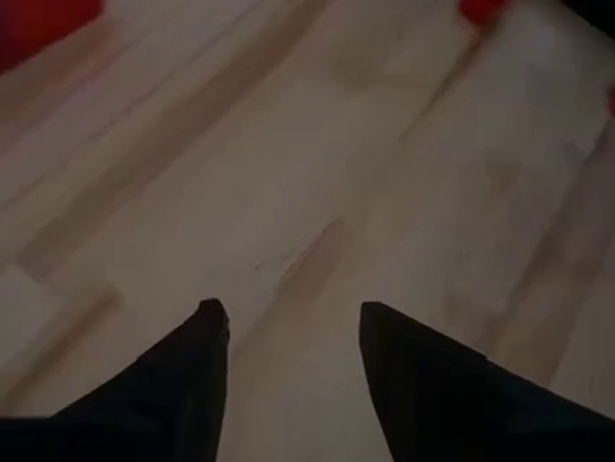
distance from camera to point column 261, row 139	34.7 cm.
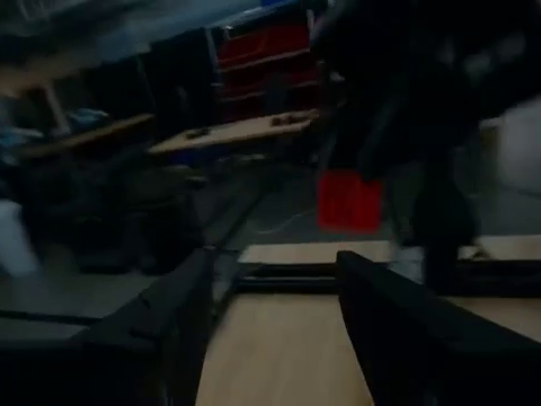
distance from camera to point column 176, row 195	255.3 cm.
